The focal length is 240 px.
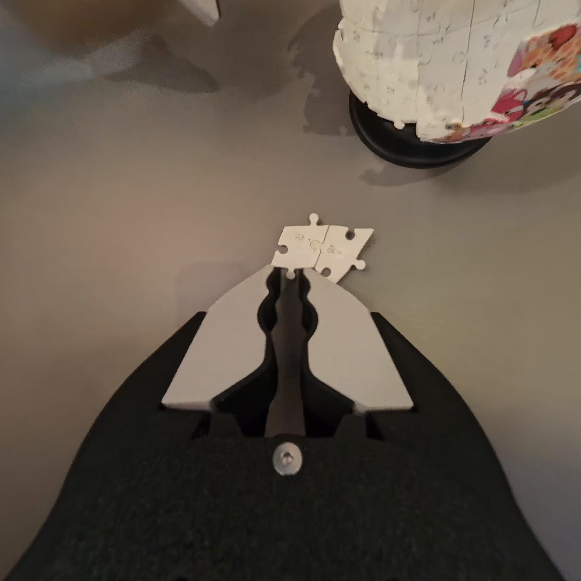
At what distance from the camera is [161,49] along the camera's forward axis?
17.5cm

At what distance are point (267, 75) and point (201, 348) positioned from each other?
185 mm

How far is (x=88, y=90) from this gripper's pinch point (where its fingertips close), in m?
0.204

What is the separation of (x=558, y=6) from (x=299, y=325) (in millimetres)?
168

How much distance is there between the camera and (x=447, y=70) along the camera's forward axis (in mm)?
132

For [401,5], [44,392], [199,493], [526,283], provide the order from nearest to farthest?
[199,493] < [401,5] < [526,283] < [44,392]

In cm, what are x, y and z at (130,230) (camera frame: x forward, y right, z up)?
(16.5, -10.8, 4.1)

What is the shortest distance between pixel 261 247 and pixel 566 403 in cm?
18.5

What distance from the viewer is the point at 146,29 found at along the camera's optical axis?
0.583 ft

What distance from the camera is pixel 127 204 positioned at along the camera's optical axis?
0.167 metres

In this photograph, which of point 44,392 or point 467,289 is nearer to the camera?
point 467,289

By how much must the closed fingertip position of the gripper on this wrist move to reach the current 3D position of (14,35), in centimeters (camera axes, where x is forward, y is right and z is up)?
(4.8, -21.5, 18.9)

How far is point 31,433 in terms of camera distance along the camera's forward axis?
15.9cm

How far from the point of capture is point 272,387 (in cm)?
8.0

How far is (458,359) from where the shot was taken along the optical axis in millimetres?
135

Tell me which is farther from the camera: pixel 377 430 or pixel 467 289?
pixel 467 289

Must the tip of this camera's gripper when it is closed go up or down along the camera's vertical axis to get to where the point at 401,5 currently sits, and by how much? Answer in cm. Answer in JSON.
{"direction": "up", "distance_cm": 12.1}

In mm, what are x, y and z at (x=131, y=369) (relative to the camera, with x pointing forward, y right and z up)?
(156, -102, -51)

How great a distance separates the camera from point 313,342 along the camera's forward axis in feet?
0.264

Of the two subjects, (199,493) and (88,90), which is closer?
(199,493)

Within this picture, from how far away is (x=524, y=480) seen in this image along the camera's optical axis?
0.413 feet

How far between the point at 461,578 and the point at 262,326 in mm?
68

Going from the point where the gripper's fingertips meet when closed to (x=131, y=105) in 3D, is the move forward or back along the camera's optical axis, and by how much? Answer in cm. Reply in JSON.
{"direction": "forward", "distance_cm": 3.1}

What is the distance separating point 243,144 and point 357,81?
0.076m

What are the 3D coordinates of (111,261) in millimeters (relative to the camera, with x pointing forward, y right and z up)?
(164, -121, 19)

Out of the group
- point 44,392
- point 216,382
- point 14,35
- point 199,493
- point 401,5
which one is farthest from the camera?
point 14,35

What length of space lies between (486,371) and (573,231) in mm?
91
